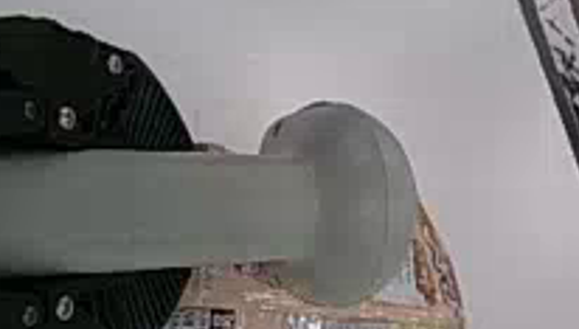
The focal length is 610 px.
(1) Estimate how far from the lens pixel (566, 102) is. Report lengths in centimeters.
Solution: Pixel (566, 102) is at a depth of 248.5 cm.
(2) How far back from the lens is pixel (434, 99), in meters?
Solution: From the viewpoint of this photo, pixel (434, 99) is 0.497 m away.
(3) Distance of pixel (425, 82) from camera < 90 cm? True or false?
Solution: true
